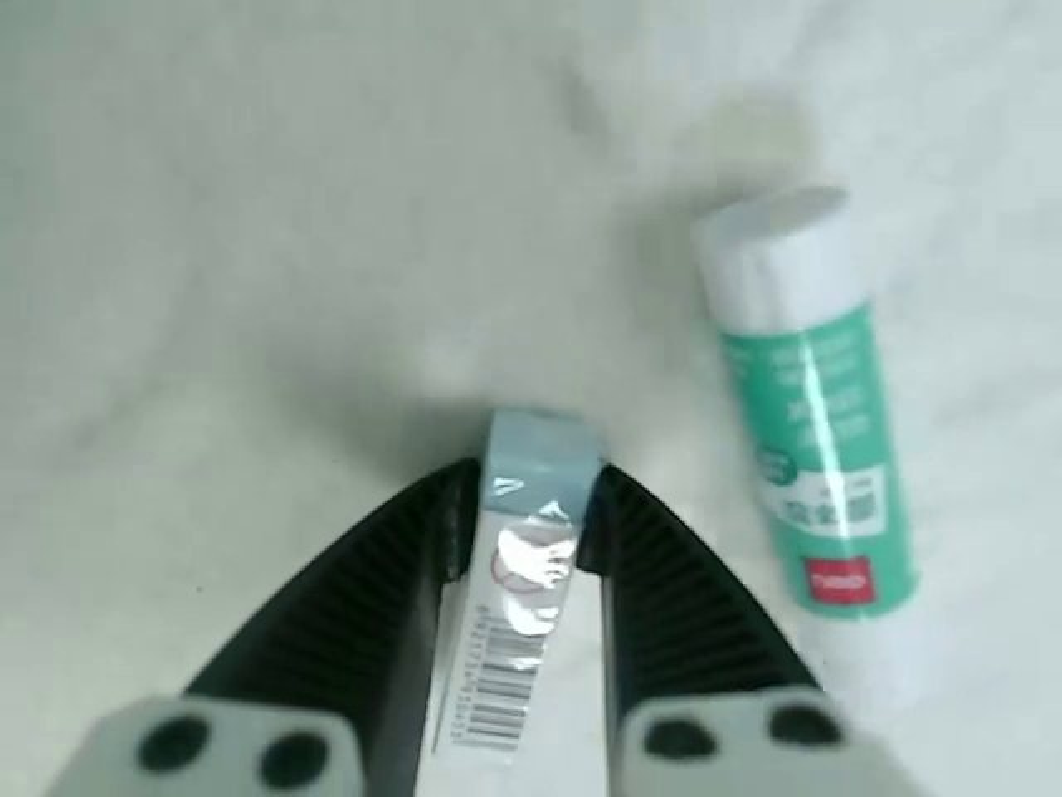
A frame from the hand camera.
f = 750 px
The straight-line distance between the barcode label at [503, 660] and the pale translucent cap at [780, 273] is 3.0 in.
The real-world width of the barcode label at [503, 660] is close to 0.5 in.
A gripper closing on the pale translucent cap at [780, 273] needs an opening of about 0.8 in.
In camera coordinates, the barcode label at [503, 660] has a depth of 5.0 in.
